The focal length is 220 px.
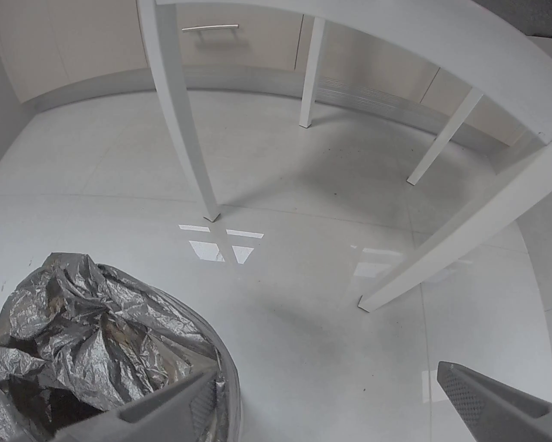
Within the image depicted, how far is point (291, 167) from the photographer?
1.719 feet

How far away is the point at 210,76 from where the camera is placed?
69.0 centimetres

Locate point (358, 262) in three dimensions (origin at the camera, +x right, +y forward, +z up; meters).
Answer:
(0.154, 0.395, -0.077)

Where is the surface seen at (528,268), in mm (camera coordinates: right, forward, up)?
(739, 379, -112)

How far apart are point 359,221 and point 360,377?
30.1cm

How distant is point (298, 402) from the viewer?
270mm

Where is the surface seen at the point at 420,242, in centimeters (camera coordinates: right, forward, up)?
(31.5, 42.0, -4.0)

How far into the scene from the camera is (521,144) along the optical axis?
0.468 meters

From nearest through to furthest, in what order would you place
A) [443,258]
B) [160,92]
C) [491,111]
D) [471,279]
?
1. [443,258]
2. [160,92]
3. [471,279]
4. [491,111]

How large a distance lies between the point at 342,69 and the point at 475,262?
61.5 cm

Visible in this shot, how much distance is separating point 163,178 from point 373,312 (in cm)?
52.6

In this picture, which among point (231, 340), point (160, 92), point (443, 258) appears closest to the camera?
point (443, 258)

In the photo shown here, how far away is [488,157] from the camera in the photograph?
0.627 metres

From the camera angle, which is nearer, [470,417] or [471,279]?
[470,417]

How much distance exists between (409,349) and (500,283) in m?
0.339

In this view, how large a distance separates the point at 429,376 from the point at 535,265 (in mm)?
549

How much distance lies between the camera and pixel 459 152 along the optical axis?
0.625 meters

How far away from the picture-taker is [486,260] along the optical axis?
1.293 ft

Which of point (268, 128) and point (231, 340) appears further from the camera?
point (268, 128)

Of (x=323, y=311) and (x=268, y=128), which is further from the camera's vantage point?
(x=268, y=128)

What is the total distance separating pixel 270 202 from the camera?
46.7 cm

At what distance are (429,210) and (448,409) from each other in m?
0.454

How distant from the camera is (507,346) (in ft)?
0.898
